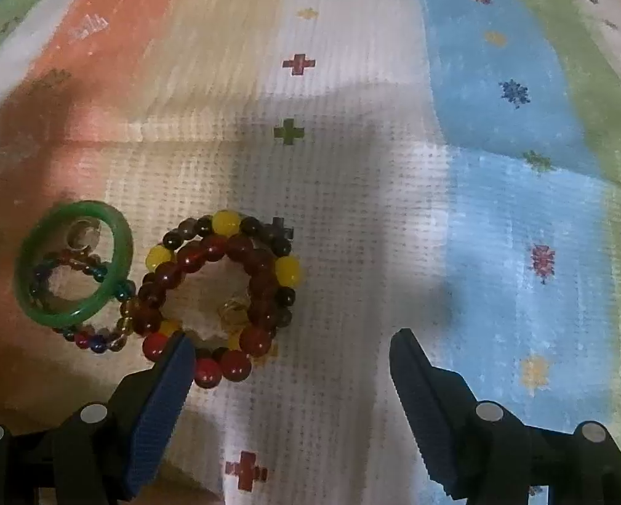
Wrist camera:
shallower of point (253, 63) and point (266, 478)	point (266, 478)
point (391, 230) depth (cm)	18
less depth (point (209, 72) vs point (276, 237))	point (276, 237)
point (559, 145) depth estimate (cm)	20
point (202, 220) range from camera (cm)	19
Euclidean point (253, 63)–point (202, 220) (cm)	11
